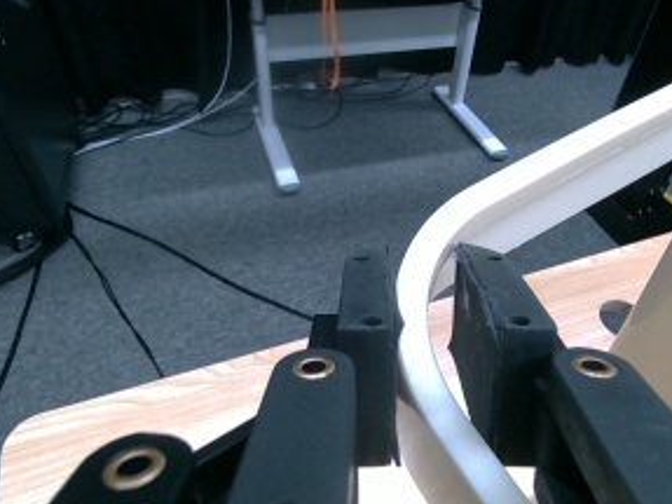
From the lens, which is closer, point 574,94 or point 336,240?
point 336,240

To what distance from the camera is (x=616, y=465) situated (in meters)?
0.049

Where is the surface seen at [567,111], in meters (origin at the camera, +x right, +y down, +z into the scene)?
(0.944, -0.572, 2.006)

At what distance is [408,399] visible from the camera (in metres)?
0.084

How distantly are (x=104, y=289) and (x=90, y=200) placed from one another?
0.374 metres

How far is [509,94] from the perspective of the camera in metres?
2.084

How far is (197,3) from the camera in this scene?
5.425 ft

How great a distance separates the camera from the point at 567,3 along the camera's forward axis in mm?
2074

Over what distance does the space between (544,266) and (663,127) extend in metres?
1.330

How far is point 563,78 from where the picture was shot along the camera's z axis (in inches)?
87.15

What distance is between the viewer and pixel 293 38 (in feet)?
5.495

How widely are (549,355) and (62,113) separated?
179.3 cm

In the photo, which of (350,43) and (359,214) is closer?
(359,214)

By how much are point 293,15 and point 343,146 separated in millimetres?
439

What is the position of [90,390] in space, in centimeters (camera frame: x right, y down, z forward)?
(-52.0, 29.4, 111.1)

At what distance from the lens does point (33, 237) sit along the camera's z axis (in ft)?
4.513

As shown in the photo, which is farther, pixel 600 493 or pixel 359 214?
pixel 359 214
